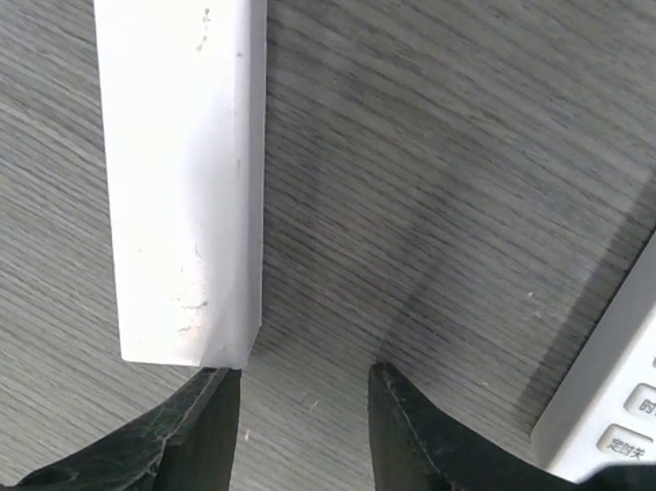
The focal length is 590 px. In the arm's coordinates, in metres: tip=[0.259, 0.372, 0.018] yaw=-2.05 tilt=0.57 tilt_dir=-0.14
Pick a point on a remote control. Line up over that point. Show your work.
Remote control: pixel (181, 30)
Where the gripper would land: (306, 362)
Gap right in the image ≈ -0.018 m
Gap up in the image ≈ 0.078 m
Image right, in the arm's axes = (cos(yaw), sin(yaw)) = (cos(-2.05), sin(-2.05)) = (-0.461, -0.887)
Image up, in the arm's axes = (-sin(yaw), cos(yaw)) = (0.887, -0.461)
Move = gap right · image right + gap up · image up = -0.018 · (-0.461, -0.887) + 0.078 · (0.887, -0.461) = (0.077, -0.020) m
Target = tip + move = (0.259, 0.372) + (0.077, -0.020) = (0.336, 0.352) m
Distance to move = √(0.077² + (-0.020)²) = 0.080 m
Lined up to begin with (within 0.02 m)? 0.080 ≥ 0.02, so no
